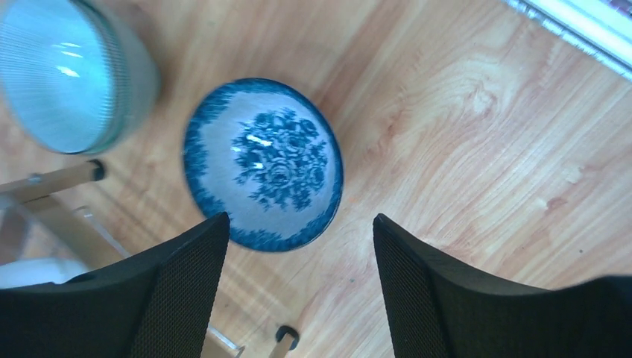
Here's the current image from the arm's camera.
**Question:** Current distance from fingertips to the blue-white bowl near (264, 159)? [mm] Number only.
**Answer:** 120

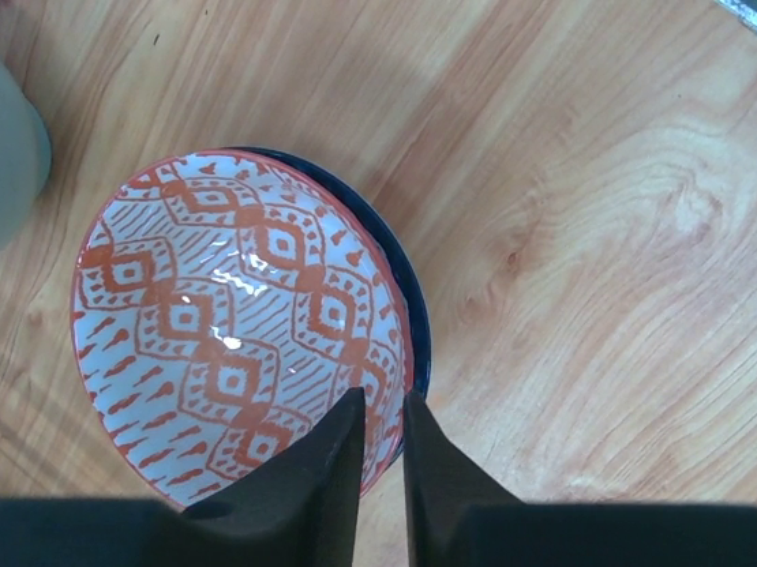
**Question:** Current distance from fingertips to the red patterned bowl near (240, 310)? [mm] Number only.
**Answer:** 81

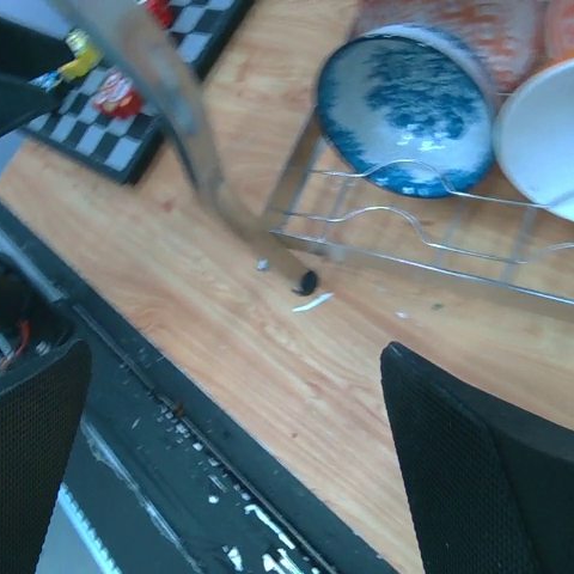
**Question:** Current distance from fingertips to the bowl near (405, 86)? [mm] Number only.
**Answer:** 262

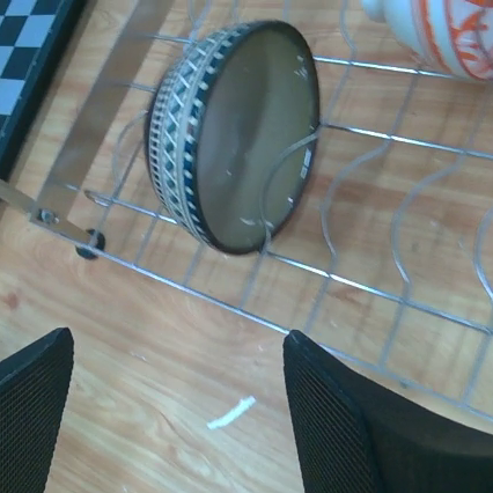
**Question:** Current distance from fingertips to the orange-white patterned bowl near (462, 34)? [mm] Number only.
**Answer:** 189

